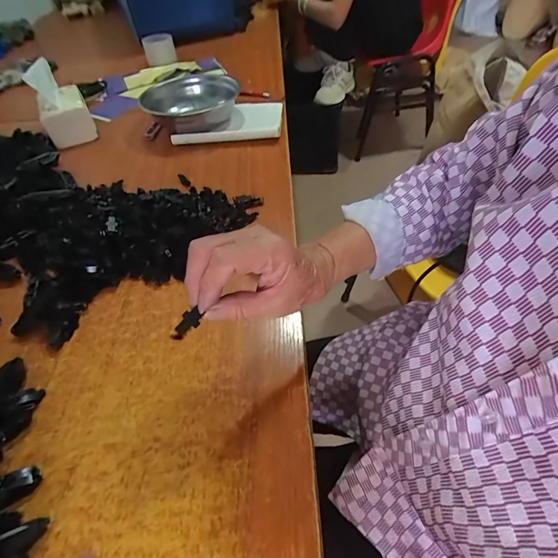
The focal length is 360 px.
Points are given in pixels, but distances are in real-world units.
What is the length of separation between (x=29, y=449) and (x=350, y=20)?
55.01 inches

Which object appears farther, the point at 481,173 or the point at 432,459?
the point at 481,173

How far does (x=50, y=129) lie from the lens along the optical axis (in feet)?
2.304

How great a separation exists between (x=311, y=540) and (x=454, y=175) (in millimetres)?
342

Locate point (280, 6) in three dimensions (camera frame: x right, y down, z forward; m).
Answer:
(0.004, -0.901, 1.191)

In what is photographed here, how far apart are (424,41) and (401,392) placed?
1515 millimetres

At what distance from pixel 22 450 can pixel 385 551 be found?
0.354 metres

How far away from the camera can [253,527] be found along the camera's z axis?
0.973 feet

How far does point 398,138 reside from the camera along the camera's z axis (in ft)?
5.284

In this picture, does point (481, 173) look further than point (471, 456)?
Yes

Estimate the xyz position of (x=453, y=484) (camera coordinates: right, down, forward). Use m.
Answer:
(0.123, 0.145, 0.253)

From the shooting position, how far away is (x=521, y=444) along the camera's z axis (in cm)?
20.7

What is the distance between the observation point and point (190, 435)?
349 mm

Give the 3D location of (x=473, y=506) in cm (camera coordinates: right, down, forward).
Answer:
(12.6, 14.6, 23.2)

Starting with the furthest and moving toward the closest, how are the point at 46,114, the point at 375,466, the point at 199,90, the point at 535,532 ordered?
1. the point at 199,90
2. the point at 46,114
3. the point at 375,466
4. the point at 535,532

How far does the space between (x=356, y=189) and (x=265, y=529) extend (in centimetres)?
149.5

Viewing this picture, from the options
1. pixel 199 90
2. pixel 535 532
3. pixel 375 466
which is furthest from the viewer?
pixel 199 90

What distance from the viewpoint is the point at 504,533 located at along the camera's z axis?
21.1 cm

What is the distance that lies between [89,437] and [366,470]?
0.905 feet

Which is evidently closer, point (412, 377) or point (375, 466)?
point (412, 377)

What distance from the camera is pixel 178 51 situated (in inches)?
42.03

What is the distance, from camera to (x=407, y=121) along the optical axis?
1.581 meters

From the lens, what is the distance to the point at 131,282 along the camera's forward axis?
48.3cm
